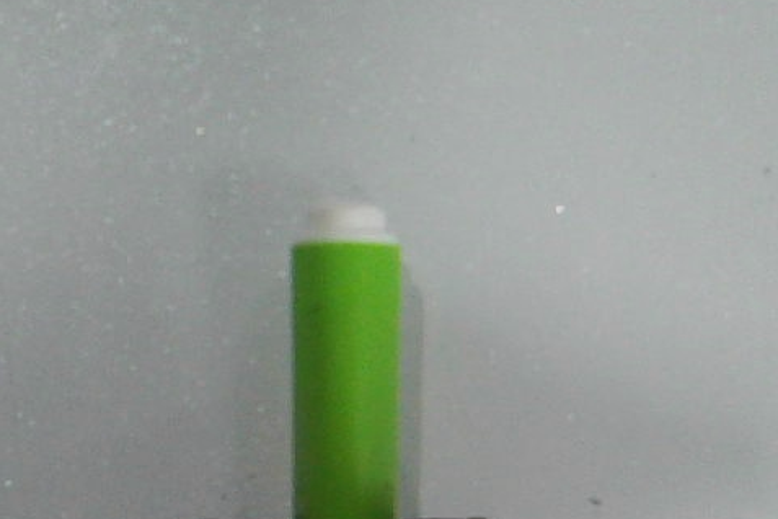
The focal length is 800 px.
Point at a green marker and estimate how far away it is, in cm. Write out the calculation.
Pixel: (348, 260)
Edges: (296, 491), (395, 491)
Size in the image = 395 - 296 = 99 px
True size: about 1.3 cm
Distance from the camera = focal length * true size / size in the image = 800 * 1.3 / 99 = 10.5 cm
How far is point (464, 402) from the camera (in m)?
0.12
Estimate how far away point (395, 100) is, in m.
0.12
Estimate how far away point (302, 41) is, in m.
0.12
